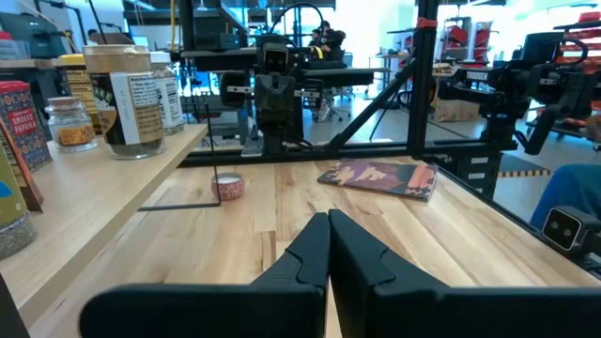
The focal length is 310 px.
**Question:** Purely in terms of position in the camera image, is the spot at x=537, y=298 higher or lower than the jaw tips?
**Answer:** lower

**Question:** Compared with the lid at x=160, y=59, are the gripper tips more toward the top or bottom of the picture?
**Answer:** bottom

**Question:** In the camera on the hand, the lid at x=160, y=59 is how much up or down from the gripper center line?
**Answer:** up: 5.9 cm

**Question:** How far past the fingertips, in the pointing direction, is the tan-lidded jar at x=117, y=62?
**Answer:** 23.2 cm

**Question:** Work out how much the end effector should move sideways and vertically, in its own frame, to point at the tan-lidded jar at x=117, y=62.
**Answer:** left: 20.2 cm / up: 5.6 cm

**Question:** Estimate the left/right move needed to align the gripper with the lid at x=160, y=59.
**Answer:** left: 21.2 cm

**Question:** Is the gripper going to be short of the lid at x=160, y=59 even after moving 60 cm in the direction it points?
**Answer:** no

